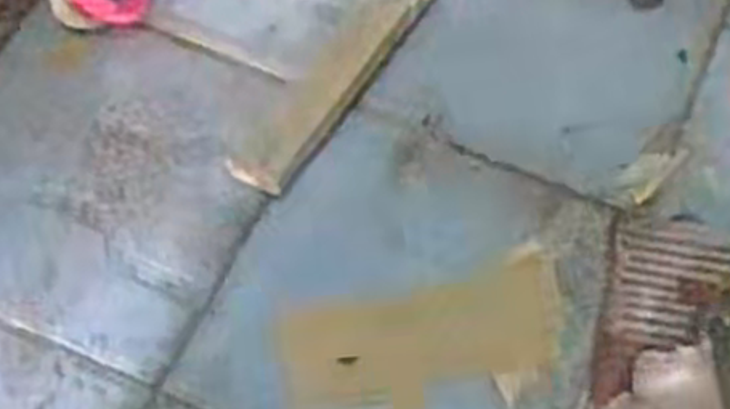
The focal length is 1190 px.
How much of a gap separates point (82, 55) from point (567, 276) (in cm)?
32.7

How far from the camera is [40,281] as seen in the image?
26.22 inches

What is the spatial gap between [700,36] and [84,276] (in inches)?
15.44

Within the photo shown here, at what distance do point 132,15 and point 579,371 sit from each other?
0.335m

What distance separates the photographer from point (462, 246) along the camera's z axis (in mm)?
661

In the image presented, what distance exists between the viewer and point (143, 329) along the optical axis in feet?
2.144

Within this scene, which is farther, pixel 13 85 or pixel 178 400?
pixel 13 85

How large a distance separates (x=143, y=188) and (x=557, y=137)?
0.243m

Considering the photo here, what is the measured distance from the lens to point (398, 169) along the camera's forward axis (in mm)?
679

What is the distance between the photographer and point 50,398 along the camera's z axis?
63.7 cm

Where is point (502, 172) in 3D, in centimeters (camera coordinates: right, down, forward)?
(8.0, -1.9, 68.3)

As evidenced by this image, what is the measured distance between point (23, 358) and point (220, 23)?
9.11 inches

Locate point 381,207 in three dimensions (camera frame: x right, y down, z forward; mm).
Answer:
(9, 2, 670)

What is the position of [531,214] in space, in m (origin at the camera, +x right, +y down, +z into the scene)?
(0.095, 0.005, 0.671)

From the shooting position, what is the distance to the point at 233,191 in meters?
0.680

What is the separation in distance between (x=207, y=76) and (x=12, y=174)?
127 millimetres

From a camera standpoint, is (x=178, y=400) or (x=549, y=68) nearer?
(x=178, y=400)

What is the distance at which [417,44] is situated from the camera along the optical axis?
0.714 metres

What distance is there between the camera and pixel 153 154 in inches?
27.55

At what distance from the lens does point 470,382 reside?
0.626 meters
